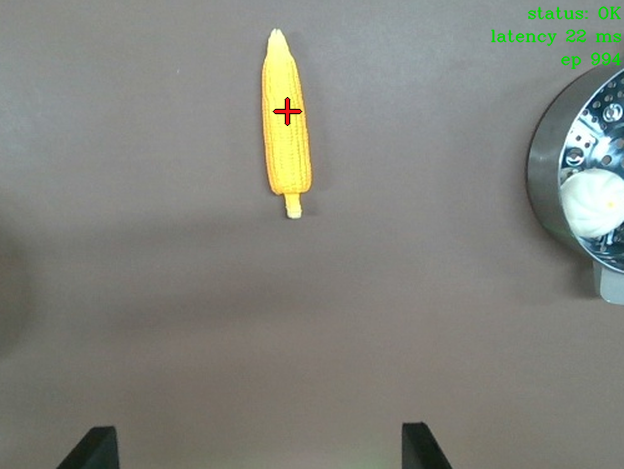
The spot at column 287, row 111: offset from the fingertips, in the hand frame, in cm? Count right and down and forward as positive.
0.8, -17.3, 39.3
